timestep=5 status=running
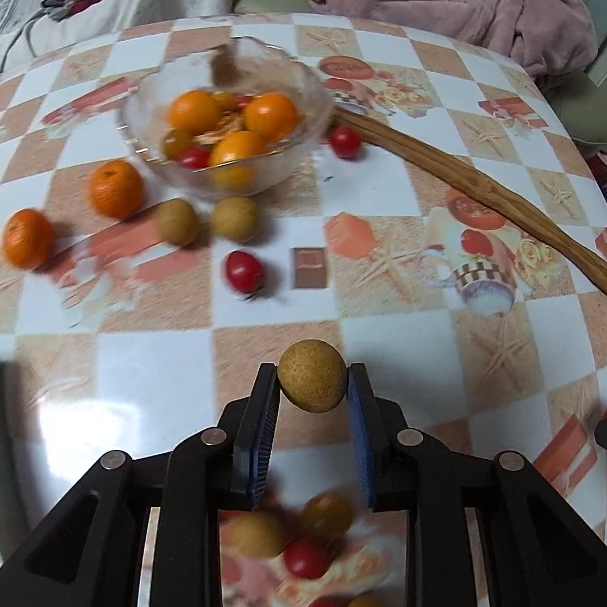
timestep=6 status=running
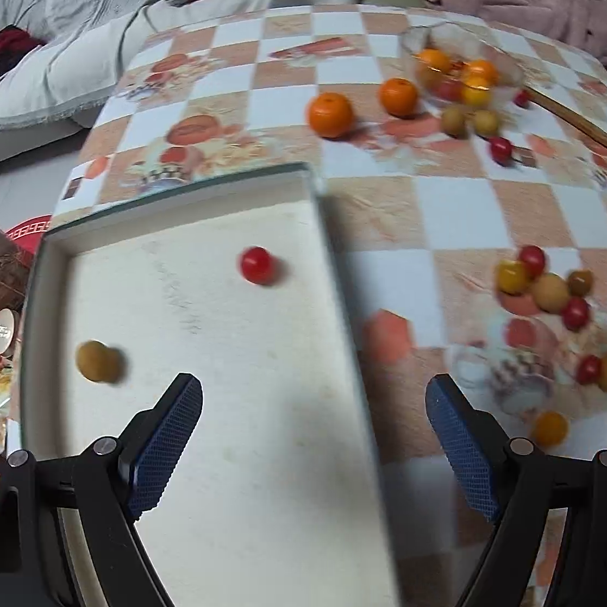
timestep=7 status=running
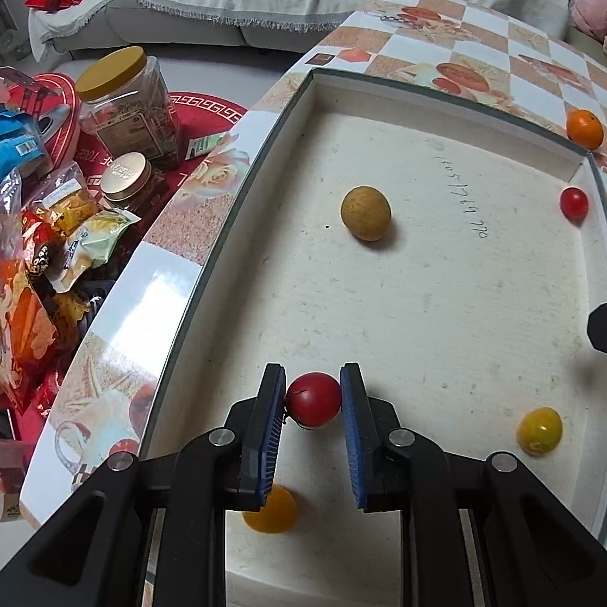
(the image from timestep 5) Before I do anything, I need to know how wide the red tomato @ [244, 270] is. 2.3 cm.
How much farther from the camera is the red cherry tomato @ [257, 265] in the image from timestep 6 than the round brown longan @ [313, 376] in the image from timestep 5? 8.4 cm.
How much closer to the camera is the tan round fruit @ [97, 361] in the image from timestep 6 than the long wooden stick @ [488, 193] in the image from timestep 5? 5.1 cm.
